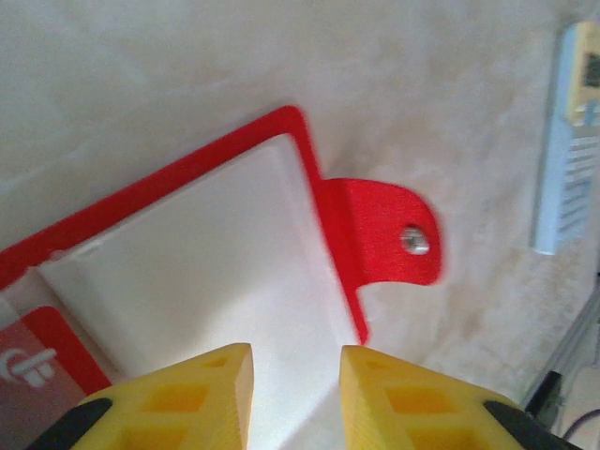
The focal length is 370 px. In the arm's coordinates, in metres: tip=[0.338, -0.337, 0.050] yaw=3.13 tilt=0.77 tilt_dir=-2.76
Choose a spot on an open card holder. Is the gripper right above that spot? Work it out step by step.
Open card holder: at (187, 253)
Where the gripper would land: (239, 328)
Error right in the picture: about -0.014 m
Error up in the picture: about 0.025 m
Picture right, in the arm's axes = (cos(yaw), sin(yaw)) = (cos(3.13), sin(3.13)) = (-1.000, 0.012)
Picture up, in the arm's axes = (-sin(yaw), cos(yaw)) = (-0.012, -1.000)
Move = error right * picture right + error up * picture up = -0.014 * (-1.000, 0.012) + 0.025 * (-0.012, -1.000) = (0.014, -0.025) m
Target = tip + move = (0.338, -0.337) + (0.014, -0.025) = (0.352, -0.362) m
Distance to move = sqrt(0.014^2 + (-0.025)^2) = 0.029 m
Lined up (within 0.02 m)? 0.029 >= 0.02, so no
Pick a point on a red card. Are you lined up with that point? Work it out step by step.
Red card: at (37, 361)
Where the gripper would land: (239, 328)
Error right in the picture: about -0.051 m
Error up in the picture: about 0.008 m, ignoring height (the point only appears below the landing spot because of the viewpoint)
Picture right, in the arm's axes = (cos(yaw), sin(yaw)) = (cos(3.13), sin(3.13)) = (-1.000, 0.012)
Picture up, in the arm's axes = (-sin(yaw), cos(yaw)) = (-0.012, -1.000)
Move = error right * picture right + error up * picture up = -0.051 * (-1.000, 0.012) + 0.008 * (-0.012, -1.000) = (0.051, -0.009) m
Target = tip + move = (0.338, -0.337) + (0.051, -0.009) = (0.389, -0.346) m
Distance to move = sqrt(0.051^2 + (-0.009)^2) = 0.052 m
Lined up (within 0.02 m)? 0.052 >= 0.02, so no
